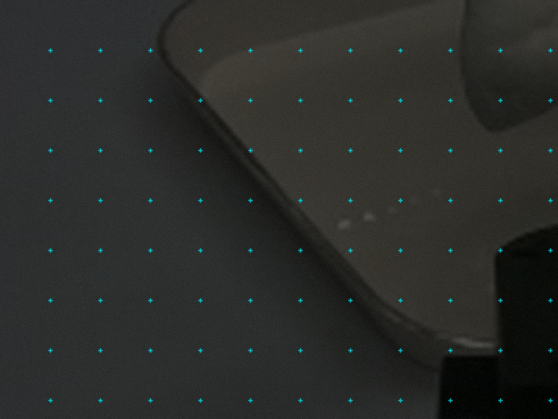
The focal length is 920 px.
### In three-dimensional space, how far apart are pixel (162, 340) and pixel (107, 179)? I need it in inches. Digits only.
2.2

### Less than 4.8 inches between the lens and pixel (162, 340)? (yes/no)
No.

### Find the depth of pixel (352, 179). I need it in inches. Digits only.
9.4

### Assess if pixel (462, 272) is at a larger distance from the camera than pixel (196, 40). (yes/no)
No.

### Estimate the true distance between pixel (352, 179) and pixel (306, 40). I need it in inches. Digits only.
2.6

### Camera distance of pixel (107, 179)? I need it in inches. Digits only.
9.6

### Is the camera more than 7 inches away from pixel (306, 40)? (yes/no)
Yes.

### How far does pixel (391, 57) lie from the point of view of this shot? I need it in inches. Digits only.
11.1

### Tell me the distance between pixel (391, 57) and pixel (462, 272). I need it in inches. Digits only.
3.6

